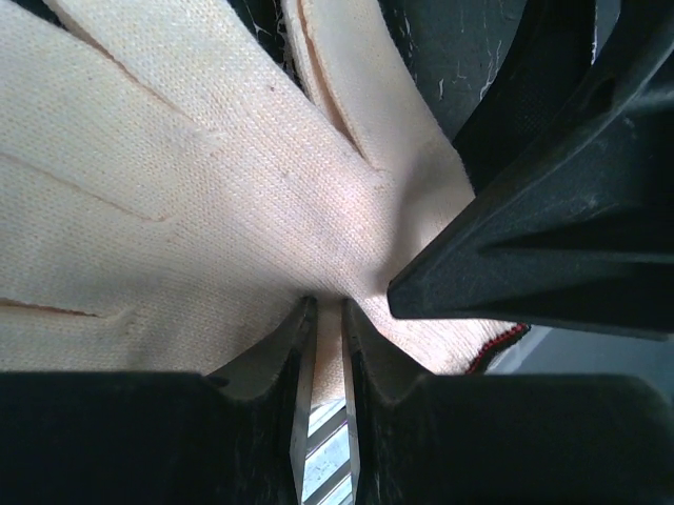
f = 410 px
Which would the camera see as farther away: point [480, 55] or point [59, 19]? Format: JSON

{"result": "point [480, 55]"}

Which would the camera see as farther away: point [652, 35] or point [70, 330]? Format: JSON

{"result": "point [70, 330]"}

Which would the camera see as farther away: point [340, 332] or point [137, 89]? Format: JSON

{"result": "point [340, 332]"}

